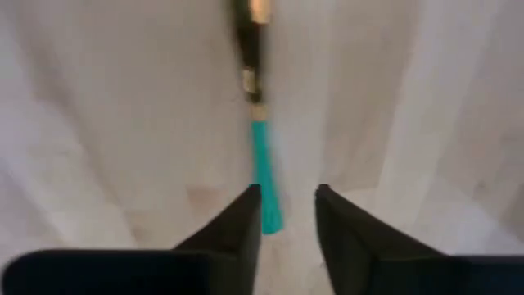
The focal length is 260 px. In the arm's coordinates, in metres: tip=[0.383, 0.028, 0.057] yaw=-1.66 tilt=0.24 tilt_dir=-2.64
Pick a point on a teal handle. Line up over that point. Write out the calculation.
Teal handle: at (272, 214)
Spot straight below the gripper: (267, 125)
Gap right in the image ≈ 0.005 m
Gap up in the image ≈ -0.080 m
Image right, in the arm's axes = (cos(yaw), sin(yaw)) = (cos(-1.66), sin(-1.66)) = (-0.089, -0.996)
Image up, in the arm's axes = (-sin(yaw), cos(yaw)) = (0.996, -0.089)
Move = gap right × image right + gap up × image up = 0.005 × (-0.089, -0.996) + (-0.080) × (0.996, -0.089) = (-0.080, 0.002) m
New position = tip + move = (0.383, 0.028) + (-0.080, 0.002) = (0.303, 0.030) m
Length of the move = √((-0.080)² + 0.002²) = 0.080 m
Lined up already (within 0.02 m)? 0.080 ≥ 0.02, so no
